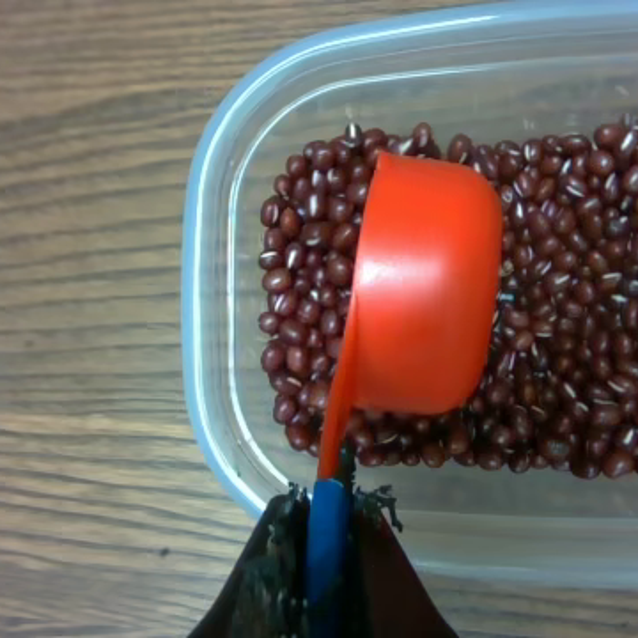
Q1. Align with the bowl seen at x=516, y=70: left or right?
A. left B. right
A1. B

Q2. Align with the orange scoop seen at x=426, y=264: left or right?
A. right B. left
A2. A

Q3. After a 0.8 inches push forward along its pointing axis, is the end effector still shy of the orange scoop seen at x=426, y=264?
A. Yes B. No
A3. A

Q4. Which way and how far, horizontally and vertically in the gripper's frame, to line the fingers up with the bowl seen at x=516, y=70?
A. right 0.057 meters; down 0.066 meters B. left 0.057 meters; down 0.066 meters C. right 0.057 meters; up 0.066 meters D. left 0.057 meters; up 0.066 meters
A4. C

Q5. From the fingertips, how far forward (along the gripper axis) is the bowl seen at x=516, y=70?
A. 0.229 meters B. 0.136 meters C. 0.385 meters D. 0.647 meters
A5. B

